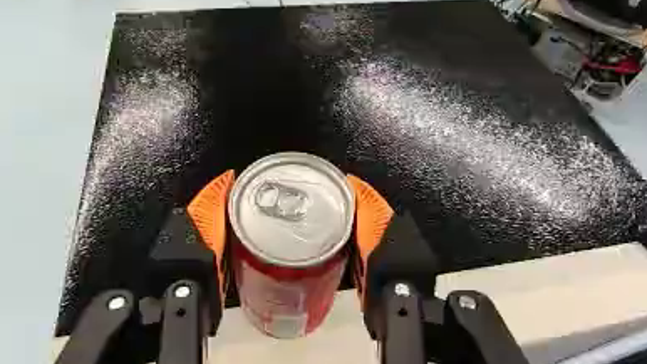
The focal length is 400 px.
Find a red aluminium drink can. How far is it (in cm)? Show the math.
Pixel: (292, 200)
Edges: (233, 245), (344, 245)
Size in pixels = 344 − 233 = 111 px
Physical size ≈ 4.1 cm
Distance from the camera = focal length × physical size ÷ size in pixels = 400 × 4.1 ÷ 111 = 14.8 cm
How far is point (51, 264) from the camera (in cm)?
104.2
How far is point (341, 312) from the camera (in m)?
0.255
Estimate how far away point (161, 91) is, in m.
0.374
